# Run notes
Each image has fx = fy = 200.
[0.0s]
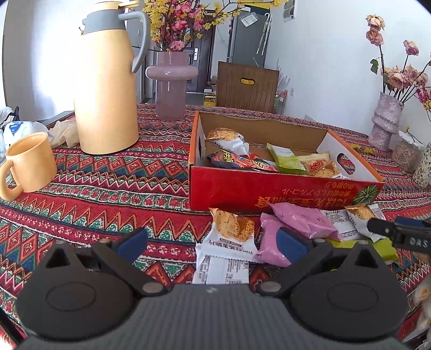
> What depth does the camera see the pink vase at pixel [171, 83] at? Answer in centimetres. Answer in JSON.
{"estimate_cm": 49.4}
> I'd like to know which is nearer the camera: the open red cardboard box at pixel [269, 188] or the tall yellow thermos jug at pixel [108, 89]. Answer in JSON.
{"estimate": "open red cardboard box"}
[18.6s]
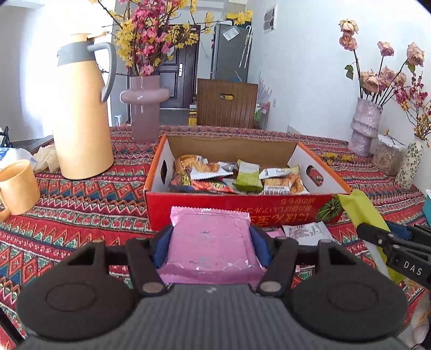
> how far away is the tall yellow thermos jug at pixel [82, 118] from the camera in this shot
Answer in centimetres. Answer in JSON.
{"estimate_cm": 32.5}
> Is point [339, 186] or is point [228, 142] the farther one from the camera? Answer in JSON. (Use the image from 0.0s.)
{"estimate": "point [228, 142]"}
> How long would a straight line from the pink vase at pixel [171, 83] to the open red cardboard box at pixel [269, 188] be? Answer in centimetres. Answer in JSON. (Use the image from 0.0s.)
{"estimate_cm": 41.1}
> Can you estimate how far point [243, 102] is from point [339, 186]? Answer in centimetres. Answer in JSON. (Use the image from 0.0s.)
{"estimate_cm": 110.8}
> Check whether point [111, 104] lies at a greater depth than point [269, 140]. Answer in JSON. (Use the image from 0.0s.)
{"estimate": false}
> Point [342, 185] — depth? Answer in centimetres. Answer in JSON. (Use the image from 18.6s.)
{"estimate_cm": 30.8}
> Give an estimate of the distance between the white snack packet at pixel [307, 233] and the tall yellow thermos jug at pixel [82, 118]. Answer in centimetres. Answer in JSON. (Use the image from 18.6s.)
{"estimate_cm": 45.2}
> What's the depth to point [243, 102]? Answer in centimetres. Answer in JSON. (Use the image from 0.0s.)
{"estimate_cm": 123.1}
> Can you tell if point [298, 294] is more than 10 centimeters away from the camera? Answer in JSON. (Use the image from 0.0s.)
{"estimate": false}
